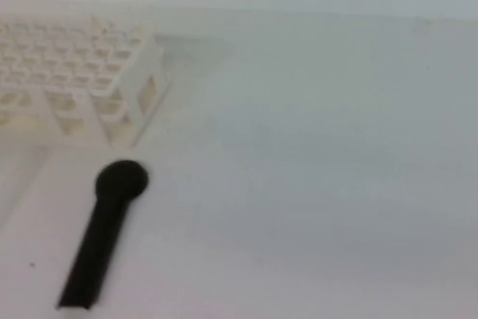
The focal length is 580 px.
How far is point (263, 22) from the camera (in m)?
0.618
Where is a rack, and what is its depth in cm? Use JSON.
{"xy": [75, 77], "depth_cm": 47.8}
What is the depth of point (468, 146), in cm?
49.5
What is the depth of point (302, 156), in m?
0.491
